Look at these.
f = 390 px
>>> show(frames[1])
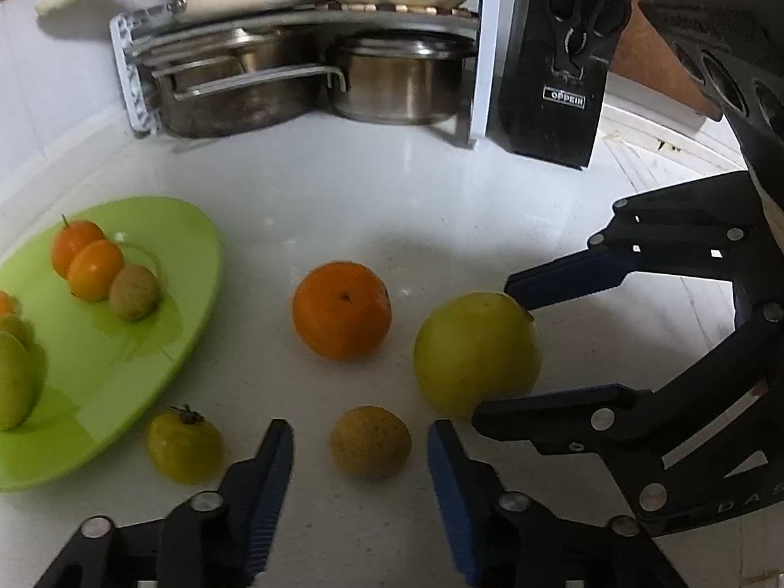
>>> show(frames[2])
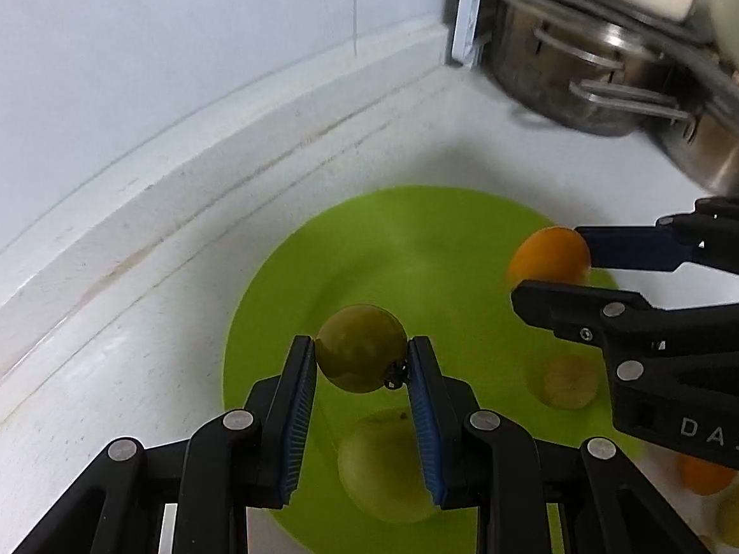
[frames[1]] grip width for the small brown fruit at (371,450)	2.8 cm.
